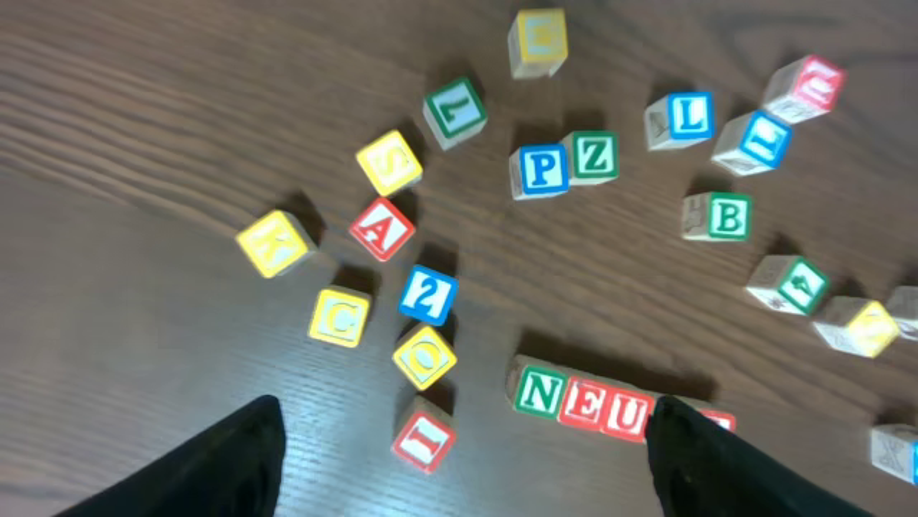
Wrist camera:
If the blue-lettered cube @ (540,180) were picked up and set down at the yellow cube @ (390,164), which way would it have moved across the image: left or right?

left

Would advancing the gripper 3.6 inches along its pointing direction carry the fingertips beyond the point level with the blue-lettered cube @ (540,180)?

nope

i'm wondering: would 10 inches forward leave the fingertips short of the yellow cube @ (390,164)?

nope

